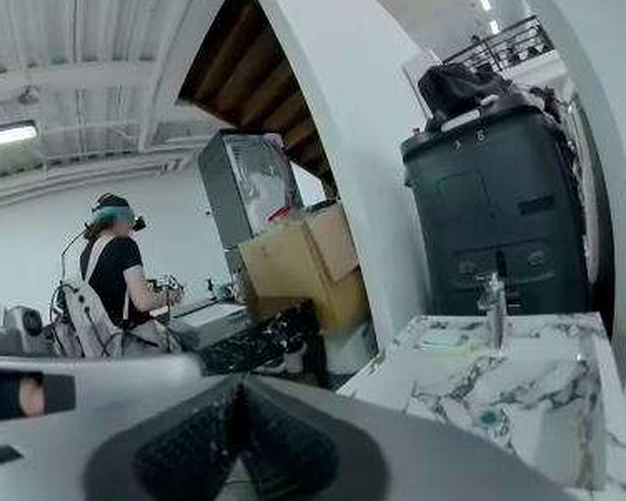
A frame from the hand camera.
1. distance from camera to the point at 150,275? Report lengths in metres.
around 2.67 meters
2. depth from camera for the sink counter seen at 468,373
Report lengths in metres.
around 0.52 meters
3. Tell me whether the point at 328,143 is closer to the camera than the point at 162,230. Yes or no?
yes
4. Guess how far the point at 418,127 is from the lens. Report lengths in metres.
around 1.70 meters
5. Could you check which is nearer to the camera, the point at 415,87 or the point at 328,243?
the point at 328,243
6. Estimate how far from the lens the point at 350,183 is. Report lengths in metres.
around 1.01 meters
